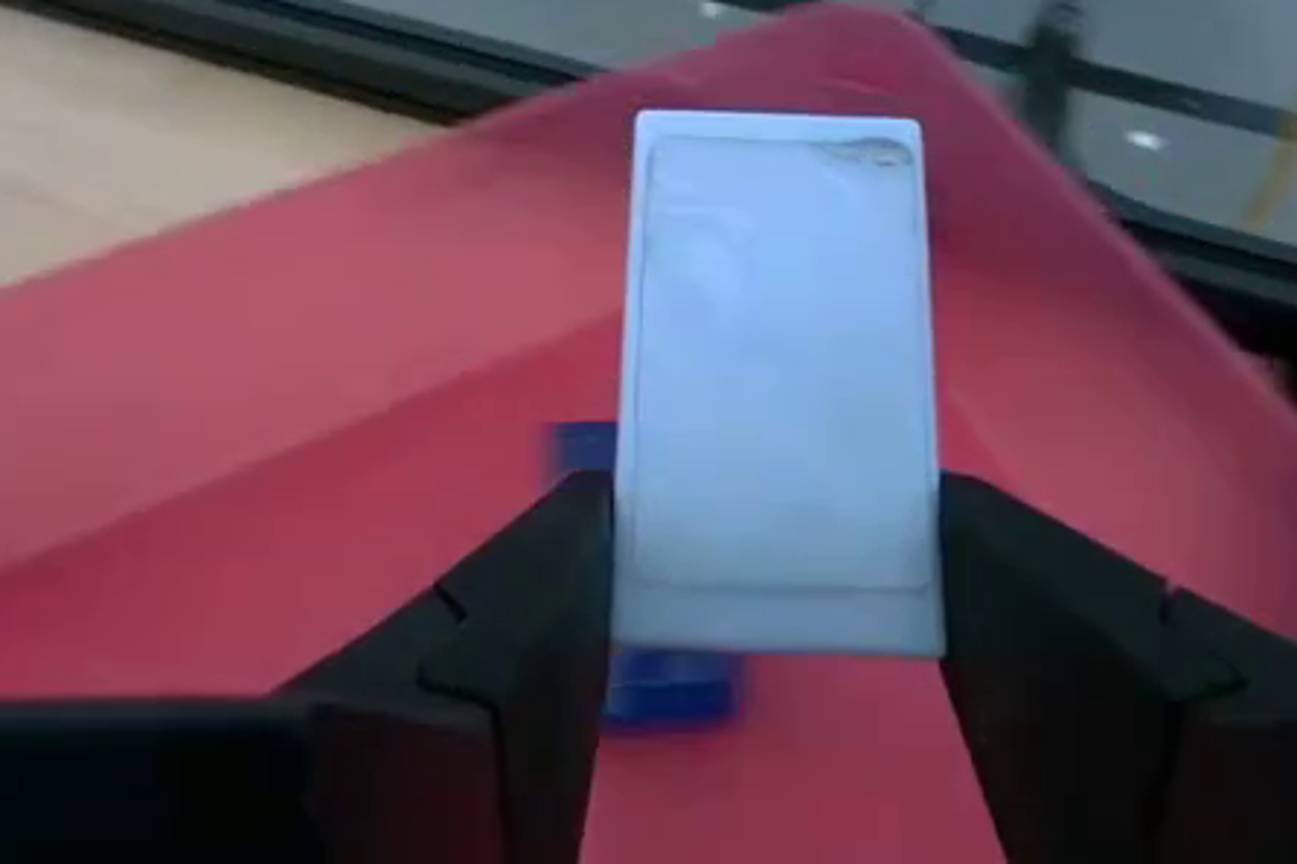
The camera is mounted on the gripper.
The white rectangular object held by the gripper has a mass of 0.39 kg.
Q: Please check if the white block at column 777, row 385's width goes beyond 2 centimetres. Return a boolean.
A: true
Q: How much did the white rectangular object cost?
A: I can't tell its price from the photo.
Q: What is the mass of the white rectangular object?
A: 0.39 kg
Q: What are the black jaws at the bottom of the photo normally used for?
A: Gripping and holding objects
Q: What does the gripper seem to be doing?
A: Holding up a white rectangular object
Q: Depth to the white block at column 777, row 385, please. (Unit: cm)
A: 10.0
